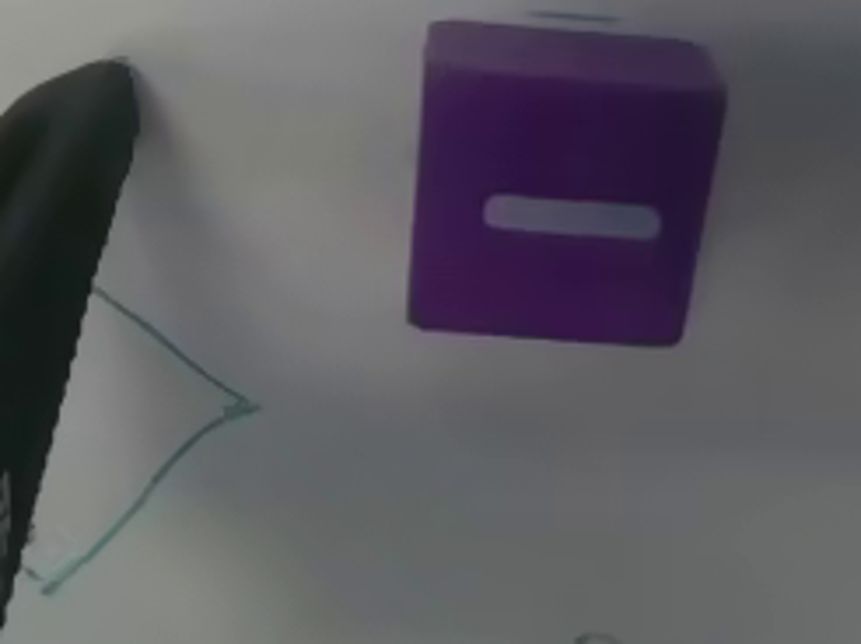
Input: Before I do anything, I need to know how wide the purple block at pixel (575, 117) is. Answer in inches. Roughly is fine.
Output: 1 in
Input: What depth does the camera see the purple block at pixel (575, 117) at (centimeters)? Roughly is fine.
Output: 11 cm
